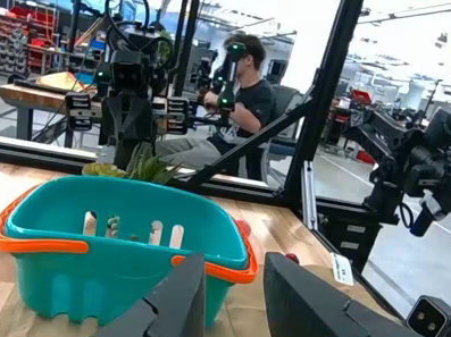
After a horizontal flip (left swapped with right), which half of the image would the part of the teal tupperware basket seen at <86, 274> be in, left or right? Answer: Right.
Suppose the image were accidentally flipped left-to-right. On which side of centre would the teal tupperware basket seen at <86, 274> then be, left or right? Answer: Right.
